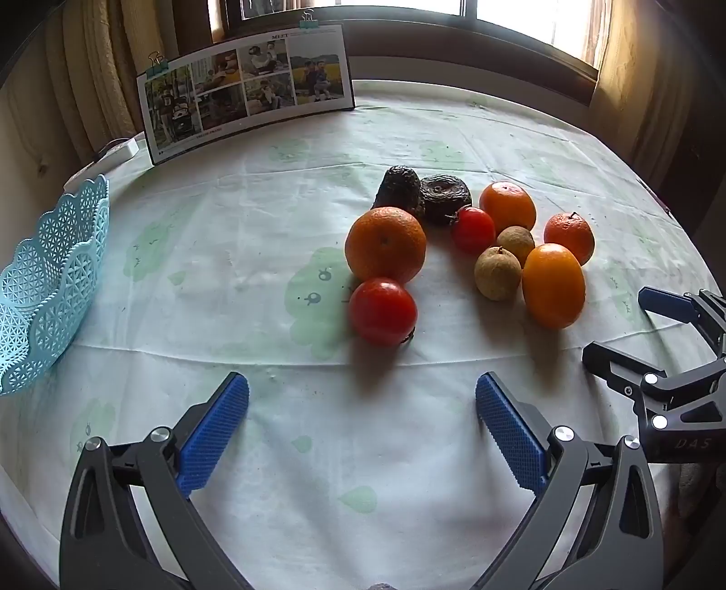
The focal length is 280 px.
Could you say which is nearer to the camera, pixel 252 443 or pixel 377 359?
pixel 252 443

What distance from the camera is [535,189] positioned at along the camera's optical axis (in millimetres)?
211

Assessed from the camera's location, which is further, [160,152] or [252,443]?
[160,152]

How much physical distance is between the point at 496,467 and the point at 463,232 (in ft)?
0.400

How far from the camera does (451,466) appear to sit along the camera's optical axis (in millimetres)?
92

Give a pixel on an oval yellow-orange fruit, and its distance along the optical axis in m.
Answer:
[553, 286], 0.110 m

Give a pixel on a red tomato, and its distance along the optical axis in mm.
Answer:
(382,311), 109 mm

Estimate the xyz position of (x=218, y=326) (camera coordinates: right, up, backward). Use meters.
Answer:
(-0.073, -0.015, -0.130)

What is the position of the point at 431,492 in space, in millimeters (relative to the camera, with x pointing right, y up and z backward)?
(27, -75, -86)

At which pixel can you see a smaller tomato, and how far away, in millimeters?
(473, 229), 146 millimeters

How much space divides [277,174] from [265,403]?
0.187m

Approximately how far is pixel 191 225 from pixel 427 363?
0.189 m

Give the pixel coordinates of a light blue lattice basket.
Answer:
(50,291)

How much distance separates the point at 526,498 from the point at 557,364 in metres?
0.070

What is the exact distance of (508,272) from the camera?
0.125 metres

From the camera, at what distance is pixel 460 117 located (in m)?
0.319

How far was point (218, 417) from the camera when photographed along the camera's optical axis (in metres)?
0.082

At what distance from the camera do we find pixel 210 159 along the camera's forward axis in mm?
251

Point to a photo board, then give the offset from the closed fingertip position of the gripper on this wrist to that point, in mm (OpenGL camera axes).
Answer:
(247,86), offset (-146, 307, -132)

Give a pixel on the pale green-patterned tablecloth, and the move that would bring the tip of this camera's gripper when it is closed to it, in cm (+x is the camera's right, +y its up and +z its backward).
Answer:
(227, 272), offset (-7.8, 4.9, -2.0)

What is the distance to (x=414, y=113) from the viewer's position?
31.6 centimetres

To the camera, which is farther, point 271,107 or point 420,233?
point 271,107

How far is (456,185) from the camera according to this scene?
0.166 metres
